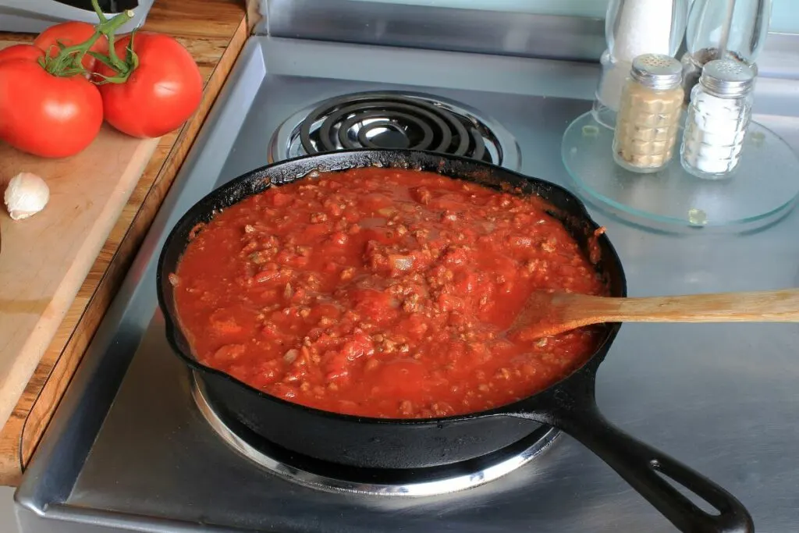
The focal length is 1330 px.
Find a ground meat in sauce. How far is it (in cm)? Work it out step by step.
Position in the image: (380, 293)
Opposite edges: (175, 289), (604, 293)
Apparent span = √((604 - 175)² + (293 - 289)²) = 429 px
Real span ≈ 28.7 cm
Depth = focal length · real span / apparent span = 1330 · 28.7 / 429 = 89.0 cm
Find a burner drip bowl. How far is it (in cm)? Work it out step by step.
Position in the image: (371, 477)
Opposite edges: (211, 427), (540, 453)
Apparent span = √((540 - 211)² + (453 - 427)²) = 330 px
Real span ≈ 20.9 cm
Depth = focal length · real span / apparent span = 1330 · 20.9 / 330 = 84.2 cm
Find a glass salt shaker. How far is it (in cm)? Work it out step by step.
Position in the image: (649, 114)
Opposite edges: (637, 172), (661, 55)
Apparent span = √((661 - 637)² + (172 - 55)²) = 119 px
Real span ≈ 9.3 cm
Depth = focal length · real span / apparent span = 1330 · 9.3 / 119 = 103.9 cm
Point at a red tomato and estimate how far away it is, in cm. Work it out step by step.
Position in the image: (153, 87)
Opposite edges: (125, 133), (179, 43)
Apparent span = √((179 - 125)² + (133 - 43)²) = 105 px
Real span ≈ 8.0 cm
Depth = focal length · real span / apparent span = 1330 · 8.0 / 105 = 101.3 cm
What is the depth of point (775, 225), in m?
1.029
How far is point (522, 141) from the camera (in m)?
1.112
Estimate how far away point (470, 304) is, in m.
0.888
